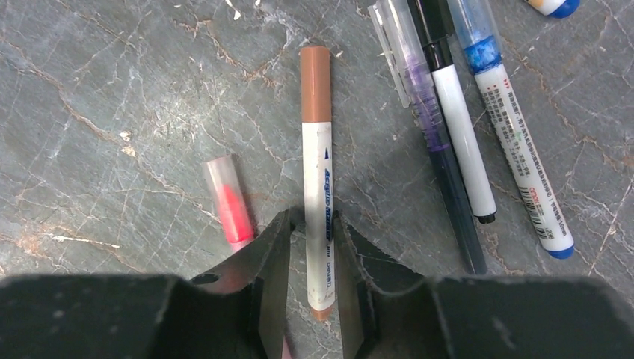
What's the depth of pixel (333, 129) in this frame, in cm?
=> About 14.5 centimeters
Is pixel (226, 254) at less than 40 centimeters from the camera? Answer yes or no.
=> Yes
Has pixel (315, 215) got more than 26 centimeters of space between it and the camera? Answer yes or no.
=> No
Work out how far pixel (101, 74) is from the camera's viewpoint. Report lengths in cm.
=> About 14.3 centimeters
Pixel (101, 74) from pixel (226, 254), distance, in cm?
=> About 10.0 centimeters
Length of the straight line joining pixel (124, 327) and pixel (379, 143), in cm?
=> About 12.7 centimeters
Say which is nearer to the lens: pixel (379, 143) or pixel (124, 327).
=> Pixel (124, 327)
